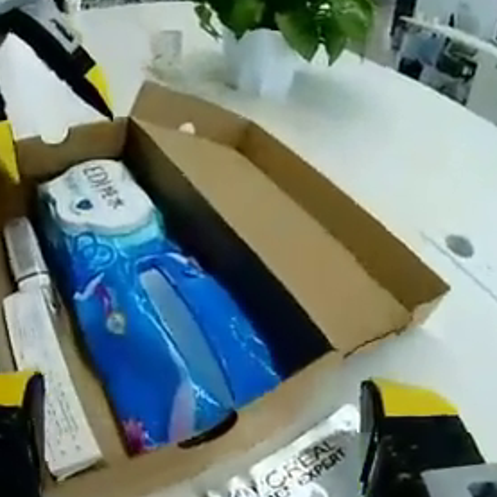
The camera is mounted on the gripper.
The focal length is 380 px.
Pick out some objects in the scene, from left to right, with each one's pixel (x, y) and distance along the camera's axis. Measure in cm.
- white small box: [70, 445], 14.3 cm
- blue wet wipes pack: [173, 352], 19.0 cm

